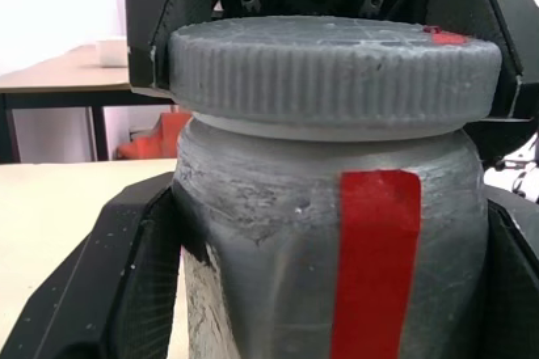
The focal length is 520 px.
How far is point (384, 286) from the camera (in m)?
0.068
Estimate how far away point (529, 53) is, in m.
0.082
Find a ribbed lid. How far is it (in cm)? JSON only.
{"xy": [295, 71], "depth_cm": 6.4}
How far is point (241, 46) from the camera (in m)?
0.066
